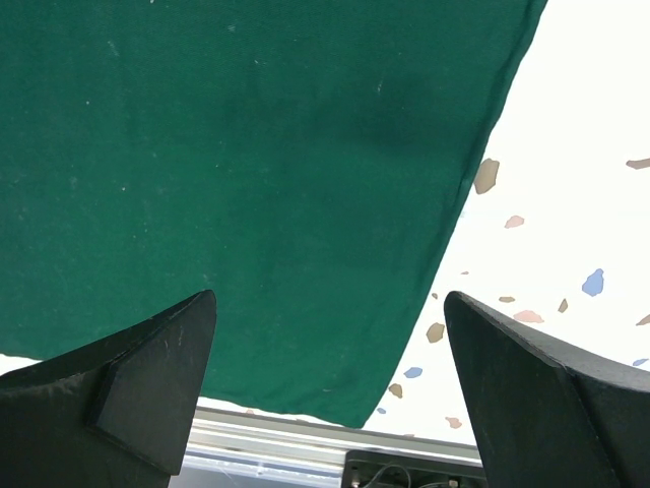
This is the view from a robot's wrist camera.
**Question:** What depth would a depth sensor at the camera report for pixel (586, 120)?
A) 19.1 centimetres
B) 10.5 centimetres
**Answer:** A

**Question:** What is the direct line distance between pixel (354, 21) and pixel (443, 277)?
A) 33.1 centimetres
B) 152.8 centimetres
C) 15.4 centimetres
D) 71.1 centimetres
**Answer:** C

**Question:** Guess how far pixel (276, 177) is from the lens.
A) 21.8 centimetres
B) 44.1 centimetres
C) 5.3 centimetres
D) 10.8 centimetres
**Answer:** A

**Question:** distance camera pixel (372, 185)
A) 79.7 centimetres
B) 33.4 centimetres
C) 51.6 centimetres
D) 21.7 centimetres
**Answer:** D

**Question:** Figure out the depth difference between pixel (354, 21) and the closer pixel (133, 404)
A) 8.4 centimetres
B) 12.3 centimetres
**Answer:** A

